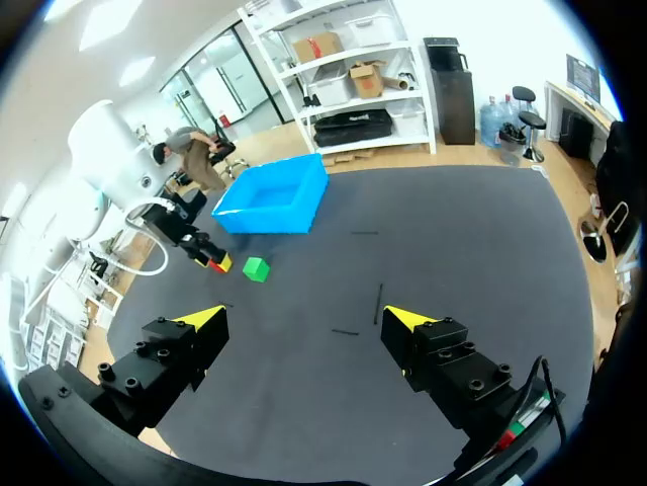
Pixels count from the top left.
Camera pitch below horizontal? about 47°
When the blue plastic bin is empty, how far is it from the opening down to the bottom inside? about 2.8 inches
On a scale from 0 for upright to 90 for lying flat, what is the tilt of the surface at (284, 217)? about 4°
